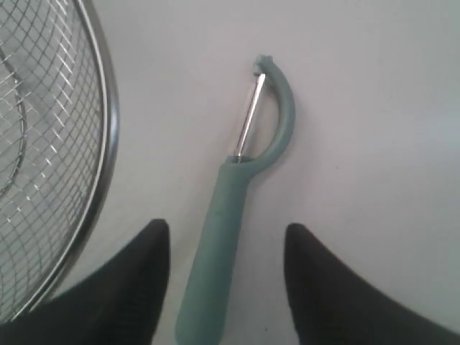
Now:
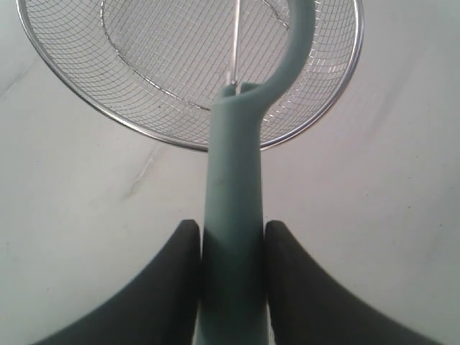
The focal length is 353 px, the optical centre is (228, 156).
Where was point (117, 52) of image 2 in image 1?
out of view
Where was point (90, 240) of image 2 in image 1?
out of view
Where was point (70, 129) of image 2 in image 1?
out of view
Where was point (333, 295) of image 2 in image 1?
on the gripper
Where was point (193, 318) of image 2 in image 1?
on the gripper
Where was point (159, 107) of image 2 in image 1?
out of view
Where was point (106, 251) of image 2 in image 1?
out of view
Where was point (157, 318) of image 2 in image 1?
on the gripper
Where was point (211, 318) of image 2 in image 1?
moved
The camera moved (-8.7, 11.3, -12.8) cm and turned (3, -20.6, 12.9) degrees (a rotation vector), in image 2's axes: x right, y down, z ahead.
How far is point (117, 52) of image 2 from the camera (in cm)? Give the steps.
In image 1: out of view, so can't triangulate
Depth ≈ 35.8 cm
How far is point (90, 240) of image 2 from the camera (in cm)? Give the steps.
In image 1: out of view, so can't triangulate
Depth ≈ 33.9 cm
